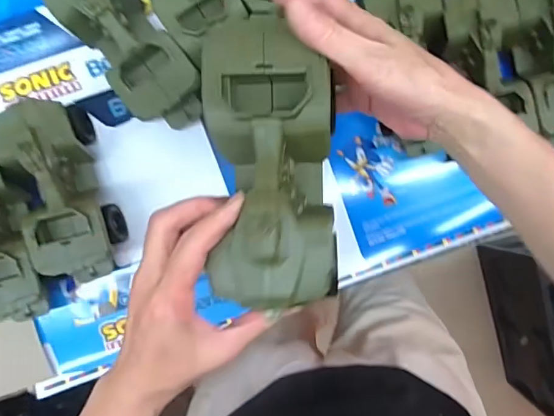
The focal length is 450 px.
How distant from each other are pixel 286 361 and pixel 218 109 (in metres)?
0.297

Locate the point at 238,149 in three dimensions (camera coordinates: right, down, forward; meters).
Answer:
(-0.023, -0.037, 0.297)

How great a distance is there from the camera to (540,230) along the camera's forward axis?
0.925 feet

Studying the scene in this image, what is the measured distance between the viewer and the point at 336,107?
0.341m

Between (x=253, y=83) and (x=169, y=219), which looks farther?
(x=253, y=83)

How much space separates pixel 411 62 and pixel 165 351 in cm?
22.2

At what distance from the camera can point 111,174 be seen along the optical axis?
55.6 cm

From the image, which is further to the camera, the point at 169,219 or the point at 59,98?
the point at 59,98

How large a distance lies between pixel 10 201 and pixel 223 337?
361 millimetres

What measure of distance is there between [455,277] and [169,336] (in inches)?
43.74

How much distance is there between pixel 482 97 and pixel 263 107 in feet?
0.455

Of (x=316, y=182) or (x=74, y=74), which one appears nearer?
(x=316, y=182)

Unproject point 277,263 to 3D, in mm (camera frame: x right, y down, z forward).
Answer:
(1, 33, 267)

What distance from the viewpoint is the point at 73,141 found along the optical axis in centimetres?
49.7

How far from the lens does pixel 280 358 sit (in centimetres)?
48.4

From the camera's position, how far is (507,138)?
0.267m

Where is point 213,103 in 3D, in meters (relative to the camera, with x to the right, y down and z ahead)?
(-0.037, -0.063, 0.288)

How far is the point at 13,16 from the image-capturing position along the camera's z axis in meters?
0.555

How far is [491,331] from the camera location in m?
1.188

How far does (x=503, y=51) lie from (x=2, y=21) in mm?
565

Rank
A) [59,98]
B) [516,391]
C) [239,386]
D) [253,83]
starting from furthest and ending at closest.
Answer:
1. [516,391]
2. [59,98]
3. [239,386]
4. [253,83]

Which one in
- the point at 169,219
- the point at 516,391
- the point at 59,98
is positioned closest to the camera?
the point at 169,219

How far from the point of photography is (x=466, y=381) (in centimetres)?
47.4
